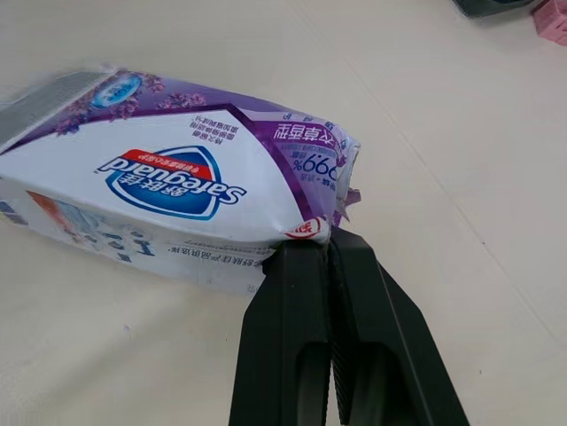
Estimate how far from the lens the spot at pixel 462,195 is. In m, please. 0.222 meters
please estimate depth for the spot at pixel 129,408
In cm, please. 14.0 centimeters
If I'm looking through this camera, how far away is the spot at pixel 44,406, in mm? 134 millimeters
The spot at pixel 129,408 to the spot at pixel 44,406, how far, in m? 0.031 meters
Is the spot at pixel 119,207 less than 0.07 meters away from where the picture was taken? no
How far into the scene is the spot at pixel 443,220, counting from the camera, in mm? 212 millimeters
